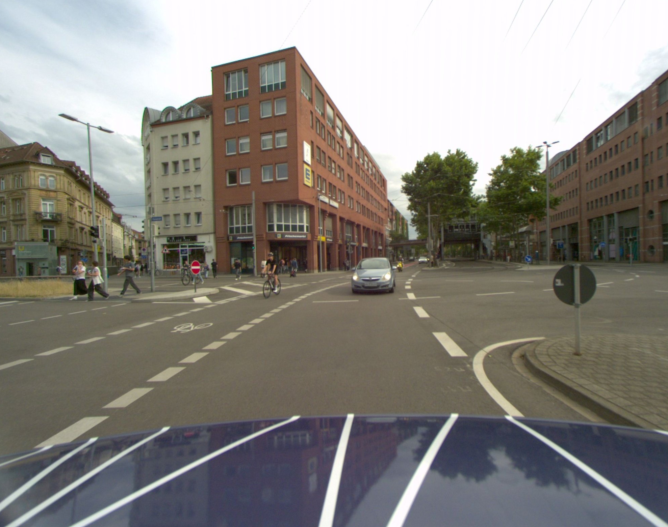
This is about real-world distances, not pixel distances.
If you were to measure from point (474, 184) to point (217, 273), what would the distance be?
102 ft

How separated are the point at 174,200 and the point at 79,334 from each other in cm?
3095

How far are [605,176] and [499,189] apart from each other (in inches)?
561

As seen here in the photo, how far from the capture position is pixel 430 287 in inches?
618

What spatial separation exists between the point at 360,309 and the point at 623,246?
47.8m

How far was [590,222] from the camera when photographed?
4711 centimetres

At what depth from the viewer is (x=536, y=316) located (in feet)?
26.0

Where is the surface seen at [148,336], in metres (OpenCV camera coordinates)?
(-4.26, 1.68, 7.37)

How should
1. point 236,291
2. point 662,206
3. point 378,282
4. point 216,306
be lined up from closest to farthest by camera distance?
point 216,306, point 378,282, point 236,291, point 662,206

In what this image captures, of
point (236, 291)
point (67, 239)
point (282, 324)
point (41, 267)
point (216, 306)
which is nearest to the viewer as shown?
point (282, 324)

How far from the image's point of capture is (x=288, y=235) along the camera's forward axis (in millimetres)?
32104

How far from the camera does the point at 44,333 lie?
834 cm

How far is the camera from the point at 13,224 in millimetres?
44525

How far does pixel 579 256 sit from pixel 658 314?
63.5 m

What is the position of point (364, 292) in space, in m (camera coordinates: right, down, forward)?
(1.31, 1.19, 12.56)

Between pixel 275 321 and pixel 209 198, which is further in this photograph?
pixel 209 198

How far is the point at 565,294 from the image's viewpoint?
160 inches

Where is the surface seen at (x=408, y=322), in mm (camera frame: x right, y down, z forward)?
(1962, 1549, 7925)

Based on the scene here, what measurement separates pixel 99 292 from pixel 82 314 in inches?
96.4

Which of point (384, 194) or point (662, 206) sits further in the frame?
point (384, 194)

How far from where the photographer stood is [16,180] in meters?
44.2

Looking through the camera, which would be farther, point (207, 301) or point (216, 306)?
point (207, 301)

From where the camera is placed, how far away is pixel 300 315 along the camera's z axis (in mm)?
8984
